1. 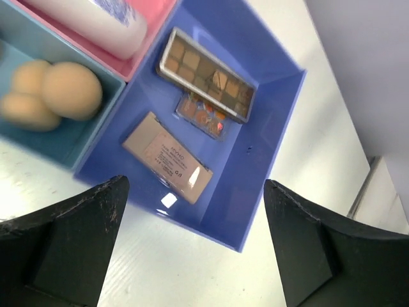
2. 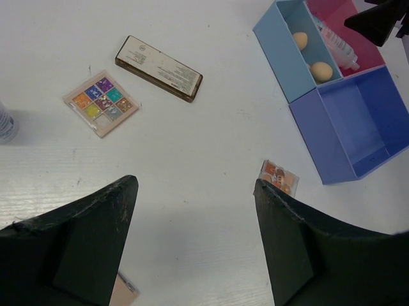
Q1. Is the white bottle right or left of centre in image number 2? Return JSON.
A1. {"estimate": "right"}

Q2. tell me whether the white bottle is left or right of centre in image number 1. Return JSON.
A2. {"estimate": "left"}

